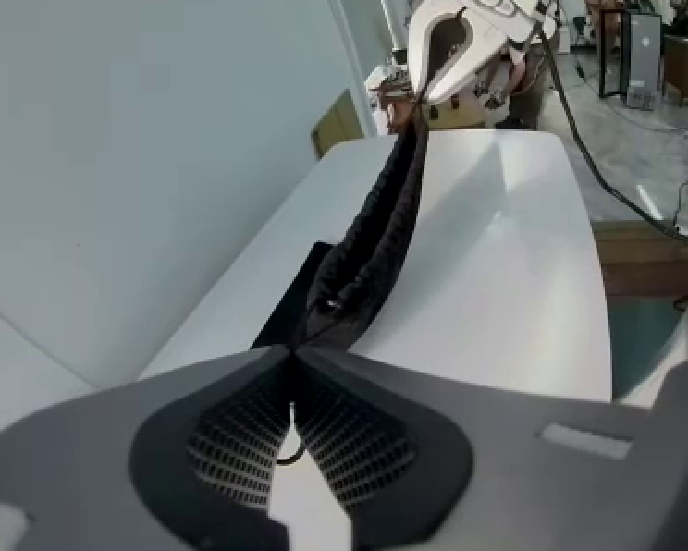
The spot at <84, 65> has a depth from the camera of 26 centimetres.
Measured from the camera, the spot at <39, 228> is 28 centimetres away.
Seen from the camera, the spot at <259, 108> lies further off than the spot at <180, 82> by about 28 centimetres.
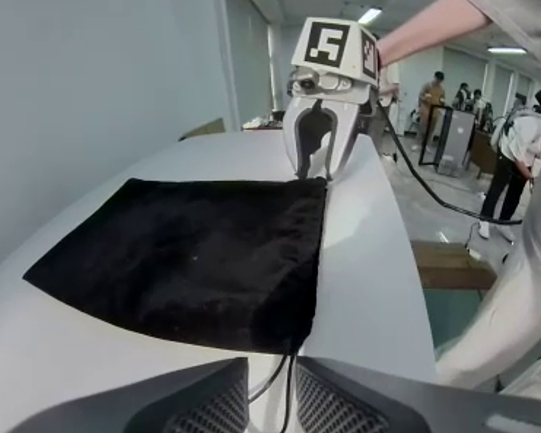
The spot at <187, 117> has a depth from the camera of 113 centimetres.
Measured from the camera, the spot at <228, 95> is 172 centimetres away.
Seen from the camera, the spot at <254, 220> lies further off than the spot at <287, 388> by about 14 centimetres.
